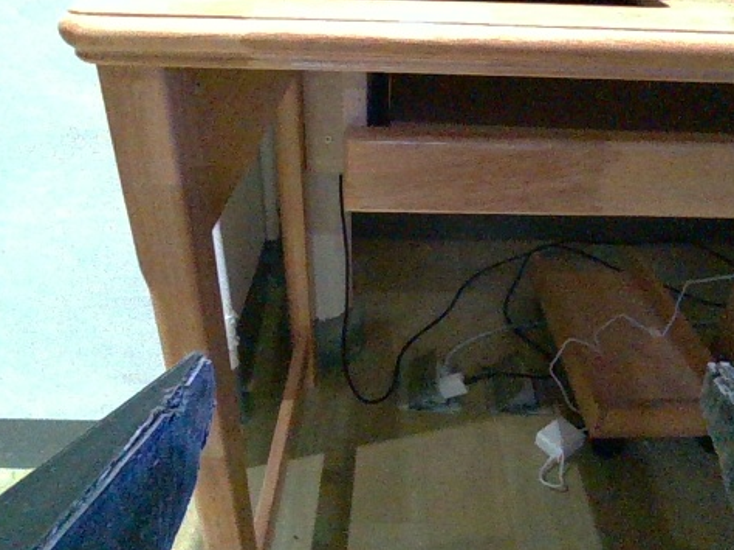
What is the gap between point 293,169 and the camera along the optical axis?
88.0cm

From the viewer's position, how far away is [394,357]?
1084 mm

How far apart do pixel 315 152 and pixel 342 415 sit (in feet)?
1.35

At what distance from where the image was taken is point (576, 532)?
84.7 centimetres

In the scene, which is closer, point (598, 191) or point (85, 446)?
point (85, 446)

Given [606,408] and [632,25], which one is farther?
[606,408]

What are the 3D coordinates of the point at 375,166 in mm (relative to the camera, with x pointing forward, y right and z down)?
(342, 5, -60)

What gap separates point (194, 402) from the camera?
9.5 cm

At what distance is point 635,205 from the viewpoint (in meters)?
0.35

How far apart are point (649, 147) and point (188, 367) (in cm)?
31.2

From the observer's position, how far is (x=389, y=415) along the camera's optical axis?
98.7cm

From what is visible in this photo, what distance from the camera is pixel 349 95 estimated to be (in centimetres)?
33.7

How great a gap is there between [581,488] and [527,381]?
200 mm

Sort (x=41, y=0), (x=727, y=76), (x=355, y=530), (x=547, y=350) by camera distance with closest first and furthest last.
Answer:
1. (x=727, y=76)
2. (x=41, y=0)
3. (x=355, y=530)
4. (x=547, y=350)

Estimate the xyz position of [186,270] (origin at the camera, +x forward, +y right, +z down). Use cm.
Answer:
(40.1, -11.4, -0.3)

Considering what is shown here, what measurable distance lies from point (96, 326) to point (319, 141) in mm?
381

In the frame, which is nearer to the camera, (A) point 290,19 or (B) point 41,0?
(A) point 290,19

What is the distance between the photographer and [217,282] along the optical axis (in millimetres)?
444

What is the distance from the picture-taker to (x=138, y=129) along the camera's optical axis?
349mm

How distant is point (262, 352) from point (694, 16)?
0.88 meters

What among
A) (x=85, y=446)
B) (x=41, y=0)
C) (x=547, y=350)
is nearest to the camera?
(x=85, y=446)

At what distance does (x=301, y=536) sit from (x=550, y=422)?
1.364ft

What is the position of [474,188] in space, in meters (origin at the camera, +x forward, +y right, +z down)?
(0.346, 0.061, -0.049)
